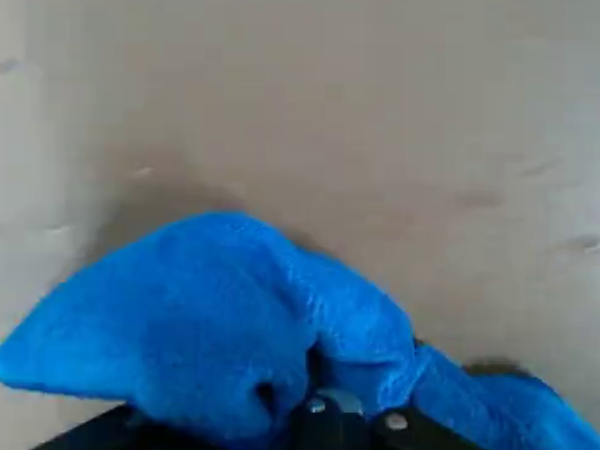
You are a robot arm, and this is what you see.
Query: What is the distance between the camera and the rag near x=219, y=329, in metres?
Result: roughly 0.110 metres
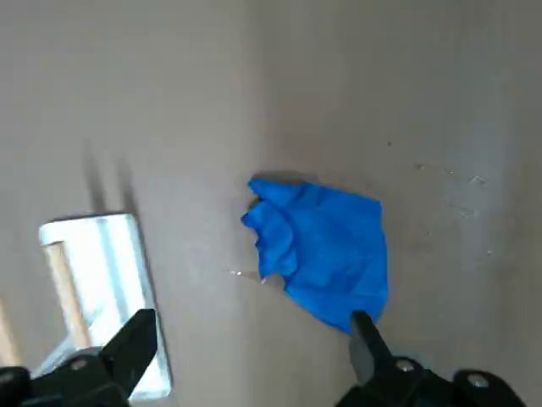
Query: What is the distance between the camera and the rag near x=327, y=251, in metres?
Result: roughly 0.351 metres
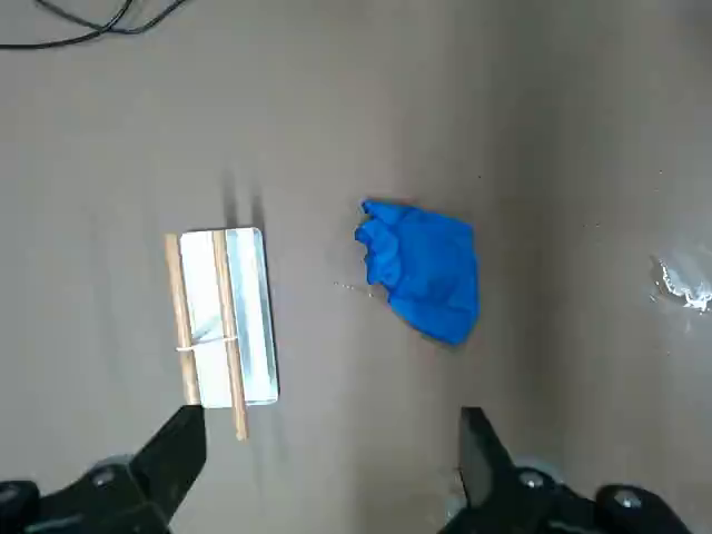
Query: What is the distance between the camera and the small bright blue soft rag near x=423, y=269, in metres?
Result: roughly 0.549 metres
